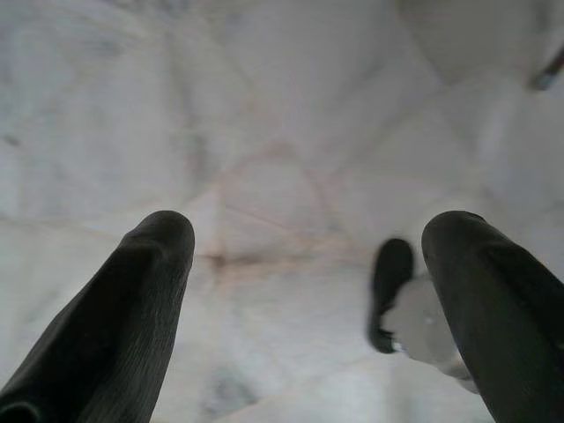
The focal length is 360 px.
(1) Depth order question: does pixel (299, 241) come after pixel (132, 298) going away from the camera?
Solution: Yes
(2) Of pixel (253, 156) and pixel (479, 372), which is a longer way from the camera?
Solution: pixel (253, 156)
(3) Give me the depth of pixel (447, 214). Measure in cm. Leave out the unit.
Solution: 9.8
